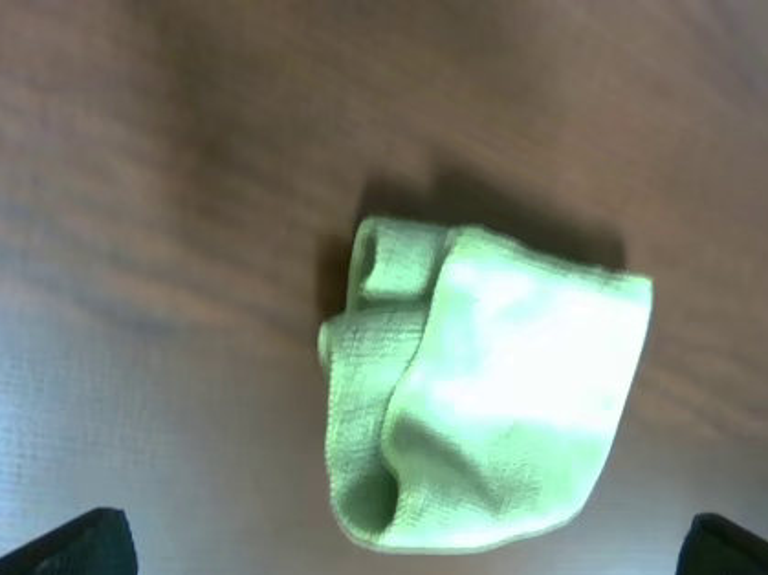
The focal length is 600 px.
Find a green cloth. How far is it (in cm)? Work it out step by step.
Location: (479, 348)
Edge pixels: (416, 552), (511, 240)
Apparent span = sqrt((511 - 416)^2 + (552 - 240)^2) = 326 px
Real span: about 12.2 cm
Distance from the camera = focal length * real span / apparent span = 600 * 12.2 / 326 = 22.5 cm
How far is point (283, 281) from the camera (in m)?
0.237
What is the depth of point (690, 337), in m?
0.352
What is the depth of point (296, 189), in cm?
23.1
